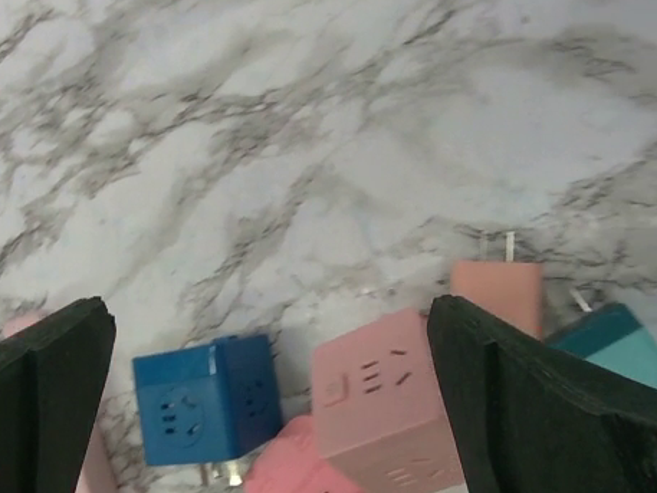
If the robot clears objects from right to left in the image, which does it pick first, the blue cube socket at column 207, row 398 or the pink plug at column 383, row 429?
(A) the pink plug
(B) the blue cube socket
=> (A)
To touch the blue cube socket and then the pink plug, should the gripper travel to the left or right?
(A) left
(B) right
=> (B)
